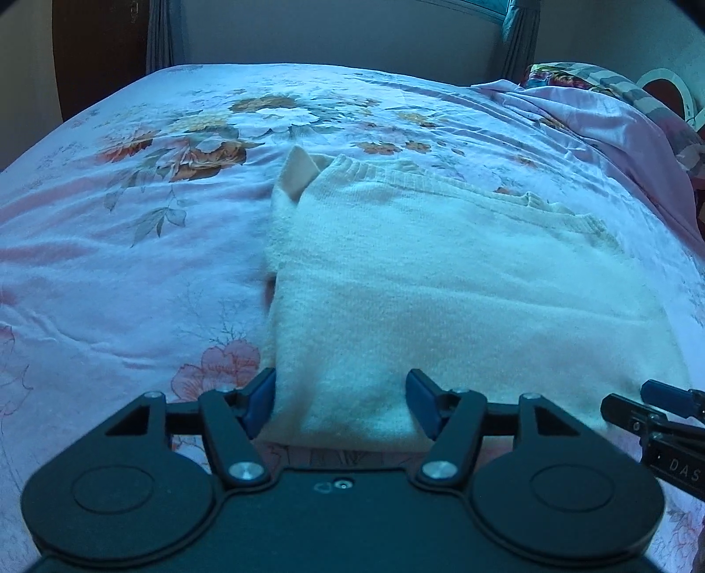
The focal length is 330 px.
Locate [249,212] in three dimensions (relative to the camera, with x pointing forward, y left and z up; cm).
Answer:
(26.3, 8.0, 7.3)

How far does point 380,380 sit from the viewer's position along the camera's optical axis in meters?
0.161

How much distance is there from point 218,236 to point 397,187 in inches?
6.71

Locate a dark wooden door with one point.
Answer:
(97,48)

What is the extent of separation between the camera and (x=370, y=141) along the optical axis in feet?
1.289

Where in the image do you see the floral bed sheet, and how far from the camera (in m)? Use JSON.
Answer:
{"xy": [110, 264], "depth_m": 0.210}

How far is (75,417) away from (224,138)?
14.40 inches

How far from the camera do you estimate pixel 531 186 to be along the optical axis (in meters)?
0.377

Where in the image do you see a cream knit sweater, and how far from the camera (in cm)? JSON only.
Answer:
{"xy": [440, 282], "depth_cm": 20.9}

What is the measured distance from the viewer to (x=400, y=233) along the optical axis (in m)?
0.246

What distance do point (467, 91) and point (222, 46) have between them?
131.3 cm

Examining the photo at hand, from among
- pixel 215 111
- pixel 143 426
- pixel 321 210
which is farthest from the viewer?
pixel 215 111

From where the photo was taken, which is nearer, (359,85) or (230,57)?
(359,85)

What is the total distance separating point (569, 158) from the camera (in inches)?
21.49

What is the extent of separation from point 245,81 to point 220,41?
3.618 feet

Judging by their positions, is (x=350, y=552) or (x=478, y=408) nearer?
(x=350, y=552)

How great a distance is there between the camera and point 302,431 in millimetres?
140

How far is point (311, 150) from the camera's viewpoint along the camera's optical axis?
1.135ft

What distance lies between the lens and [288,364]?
0.158 metres

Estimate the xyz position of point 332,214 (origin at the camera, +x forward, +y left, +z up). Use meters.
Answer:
(0.251, 0.009, 0.066)
